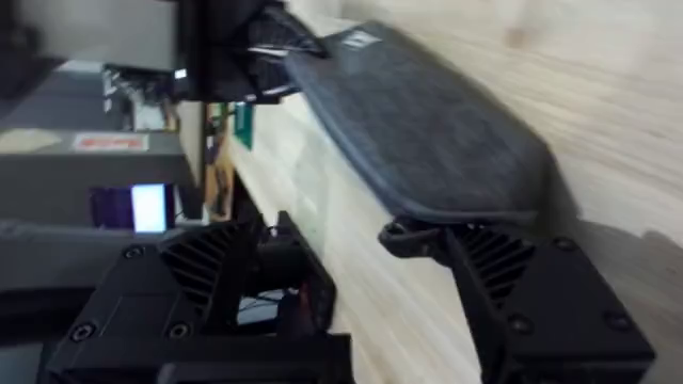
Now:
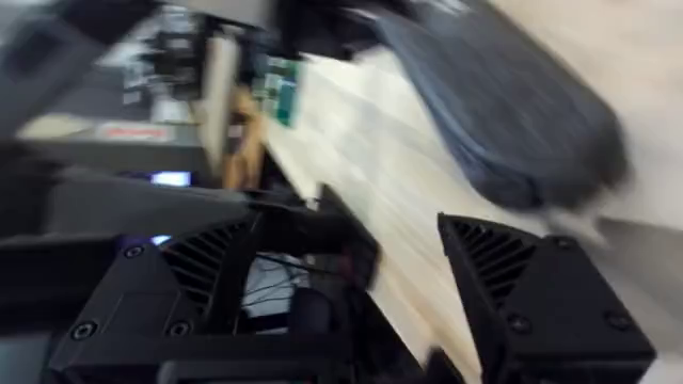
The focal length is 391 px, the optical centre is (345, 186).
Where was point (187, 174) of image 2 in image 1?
[161, 187]
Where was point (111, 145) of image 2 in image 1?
[87, 158]
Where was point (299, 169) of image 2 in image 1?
[260, 192]
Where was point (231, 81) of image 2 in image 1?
hidden
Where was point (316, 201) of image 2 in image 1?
[275, 230]
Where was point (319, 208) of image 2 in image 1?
[278, 238]
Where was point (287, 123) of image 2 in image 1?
[249, 145]
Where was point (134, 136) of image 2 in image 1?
[111, 146]
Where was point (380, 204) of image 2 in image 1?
[332, 240]
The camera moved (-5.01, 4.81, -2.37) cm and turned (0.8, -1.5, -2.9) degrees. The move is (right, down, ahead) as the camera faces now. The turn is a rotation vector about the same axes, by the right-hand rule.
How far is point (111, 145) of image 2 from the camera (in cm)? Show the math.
Same point in image 1: (87, 158)
Lens distortion: small
Without the rotation = (87, 158) rotated by (-0.8, 1.5, 2.9) degrees = (103, 151)
Shift in x = 103 - 111 = -8 px, too small to triangulate
Depth ≈ 300.9 cm
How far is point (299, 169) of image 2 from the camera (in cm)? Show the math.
Same point in image 1: (260, 192)
Lens distortion: small
Without the rotation = (260, 192) rotated by (-0.8, 1.5, 2.9) degrees = (270, 193)
Shift in x = 270 - 299 = -29 px
Pixels from centre = 270 - 345 = -75 px
Depth = (focal length · move right - pixels from centre · move ahead) / shift = (391 · (-5.01) - (-75) · (-2.37)) / (-29) = (-1958.91 - 177.75) / (-29) = -2136.66 / (-29) = 73.7 cm
